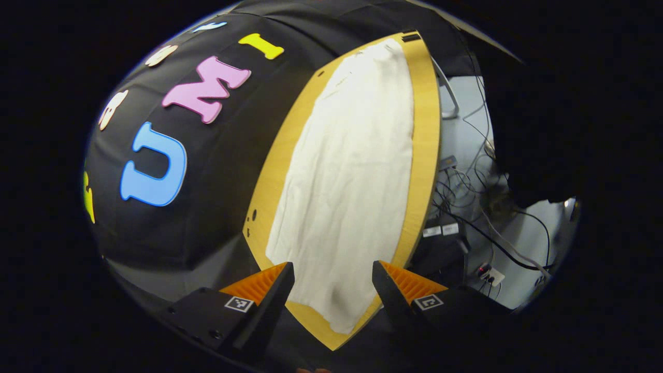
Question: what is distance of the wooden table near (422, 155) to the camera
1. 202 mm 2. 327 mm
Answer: 1

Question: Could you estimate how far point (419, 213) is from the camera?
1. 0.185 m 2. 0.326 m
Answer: 1

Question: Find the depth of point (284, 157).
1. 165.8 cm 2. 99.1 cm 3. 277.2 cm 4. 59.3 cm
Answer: 4

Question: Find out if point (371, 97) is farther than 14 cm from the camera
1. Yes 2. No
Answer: 1

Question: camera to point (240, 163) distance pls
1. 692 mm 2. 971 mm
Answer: 1

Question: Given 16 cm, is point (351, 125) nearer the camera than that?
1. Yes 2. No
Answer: 2

